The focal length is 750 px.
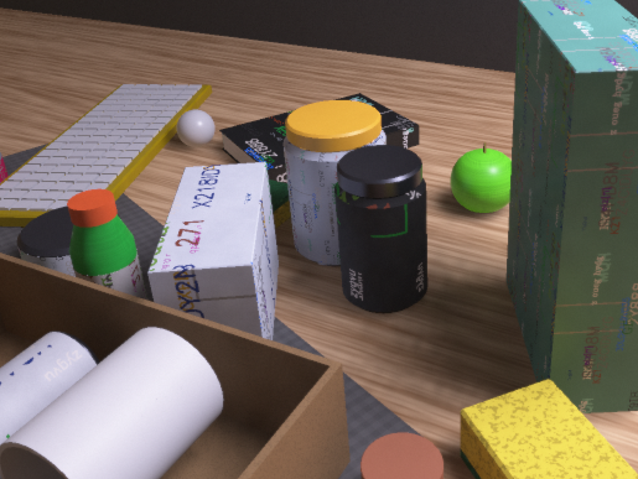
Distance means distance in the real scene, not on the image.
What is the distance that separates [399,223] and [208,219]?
0.132 metres

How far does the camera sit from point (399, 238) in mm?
534

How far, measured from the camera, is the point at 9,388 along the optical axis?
0.456 meters

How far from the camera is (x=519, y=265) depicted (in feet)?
1.742

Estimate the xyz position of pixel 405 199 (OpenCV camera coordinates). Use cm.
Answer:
(6.1, -2.8, 52.3)

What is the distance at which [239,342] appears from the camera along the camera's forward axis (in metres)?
0.447

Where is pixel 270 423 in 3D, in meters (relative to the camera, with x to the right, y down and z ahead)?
(-0.029, 0.112, 0.471)

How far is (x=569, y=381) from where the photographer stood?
45.5 centimetres

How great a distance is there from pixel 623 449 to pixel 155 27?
3.691ft

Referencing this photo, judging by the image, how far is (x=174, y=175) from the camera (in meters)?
0.810

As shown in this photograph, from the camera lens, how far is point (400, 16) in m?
1.058

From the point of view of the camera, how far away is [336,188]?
0.547 m

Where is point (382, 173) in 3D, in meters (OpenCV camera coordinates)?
(0.044, -0.046, 0.520)

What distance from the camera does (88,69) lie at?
114.8cm
